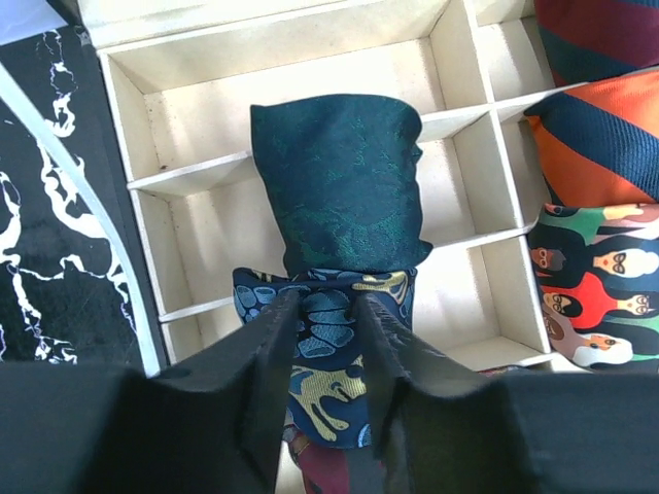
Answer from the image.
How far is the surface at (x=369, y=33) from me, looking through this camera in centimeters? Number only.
20.4
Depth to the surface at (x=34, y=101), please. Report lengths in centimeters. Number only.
21.1
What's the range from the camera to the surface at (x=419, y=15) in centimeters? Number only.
19.8
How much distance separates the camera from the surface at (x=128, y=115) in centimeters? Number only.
17.9
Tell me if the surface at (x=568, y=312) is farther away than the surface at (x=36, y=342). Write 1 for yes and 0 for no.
0
